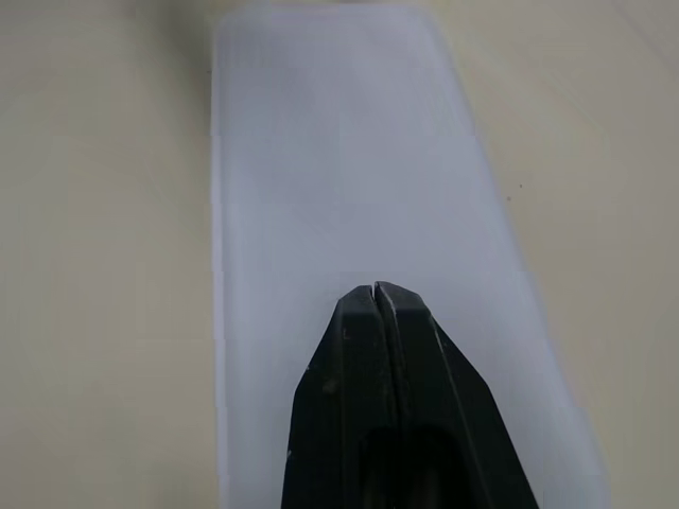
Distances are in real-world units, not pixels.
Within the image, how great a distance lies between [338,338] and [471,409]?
23 millimetres

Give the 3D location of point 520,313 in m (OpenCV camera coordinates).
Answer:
(0.053, 0.016, 0.118)

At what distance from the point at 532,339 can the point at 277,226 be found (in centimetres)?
7.9

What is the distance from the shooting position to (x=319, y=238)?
12.1 cm

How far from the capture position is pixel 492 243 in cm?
12.8

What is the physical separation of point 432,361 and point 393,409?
0.011 metres

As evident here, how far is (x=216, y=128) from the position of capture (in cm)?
14.1

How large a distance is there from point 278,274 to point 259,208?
0.91 inches

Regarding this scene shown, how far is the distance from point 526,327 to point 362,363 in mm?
72

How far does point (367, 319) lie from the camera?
74 millimetres

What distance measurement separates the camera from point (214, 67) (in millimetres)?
158

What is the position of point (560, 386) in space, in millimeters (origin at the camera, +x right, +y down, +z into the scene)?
(60, 35, 110)

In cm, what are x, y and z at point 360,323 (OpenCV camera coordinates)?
(0.4, 1.2, 7.3)

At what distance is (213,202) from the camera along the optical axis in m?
0.126

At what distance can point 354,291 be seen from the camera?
8.8 cm

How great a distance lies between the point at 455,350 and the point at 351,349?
18mm

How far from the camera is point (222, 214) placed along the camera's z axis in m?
0.123

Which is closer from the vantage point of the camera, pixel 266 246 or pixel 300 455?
pixel 300 455

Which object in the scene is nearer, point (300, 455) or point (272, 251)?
point (300, 455)

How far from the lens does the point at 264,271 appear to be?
0.115 m
